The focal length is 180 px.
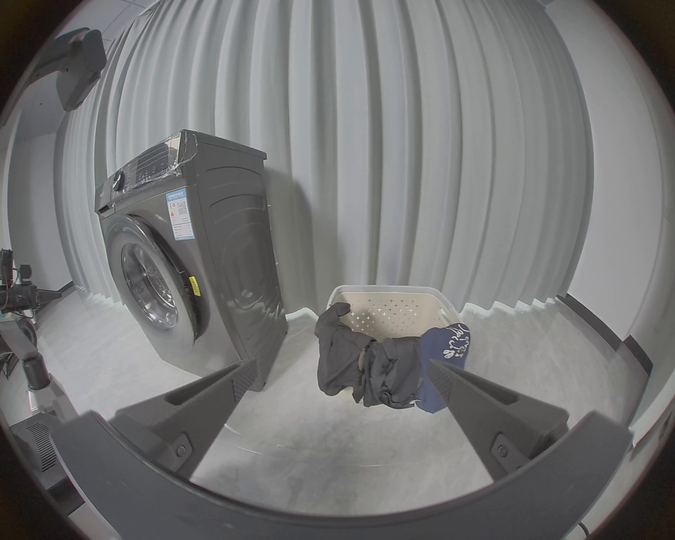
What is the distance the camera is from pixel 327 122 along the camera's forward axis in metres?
0.685

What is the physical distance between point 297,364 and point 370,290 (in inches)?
17.77

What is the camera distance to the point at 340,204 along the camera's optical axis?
0.879 meters

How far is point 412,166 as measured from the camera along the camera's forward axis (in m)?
0.725

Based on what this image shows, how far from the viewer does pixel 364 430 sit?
1.552ft

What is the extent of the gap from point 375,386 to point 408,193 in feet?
2.517

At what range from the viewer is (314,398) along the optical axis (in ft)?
1.920

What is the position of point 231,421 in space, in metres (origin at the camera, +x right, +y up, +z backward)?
(-0.373, -0.535, -0.470)

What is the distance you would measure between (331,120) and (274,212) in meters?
0.506

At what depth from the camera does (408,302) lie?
2.109ft

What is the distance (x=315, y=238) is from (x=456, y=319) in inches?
26.32

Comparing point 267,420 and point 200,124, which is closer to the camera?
point 267,420

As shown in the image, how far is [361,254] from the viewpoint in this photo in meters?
0.902

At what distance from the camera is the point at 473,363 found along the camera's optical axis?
653mm

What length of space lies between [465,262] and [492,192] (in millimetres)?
416

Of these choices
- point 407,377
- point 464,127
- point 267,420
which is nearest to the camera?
point 407,377

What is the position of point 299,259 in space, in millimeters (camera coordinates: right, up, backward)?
(-208, 57, -976)

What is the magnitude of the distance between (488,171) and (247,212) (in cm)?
106.6

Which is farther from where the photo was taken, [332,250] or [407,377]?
[332,250]

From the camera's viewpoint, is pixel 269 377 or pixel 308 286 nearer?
pixel 269 377

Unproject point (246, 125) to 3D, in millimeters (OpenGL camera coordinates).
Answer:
(-444, 708, -698)

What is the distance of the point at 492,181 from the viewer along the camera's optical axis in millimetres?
734

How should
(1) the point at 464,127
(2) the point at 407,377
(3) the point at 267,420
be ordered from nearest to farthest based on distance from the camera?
1. (2) the point at 407,377
2. (3) the point at 267,420
3. (1) the point at 464,127
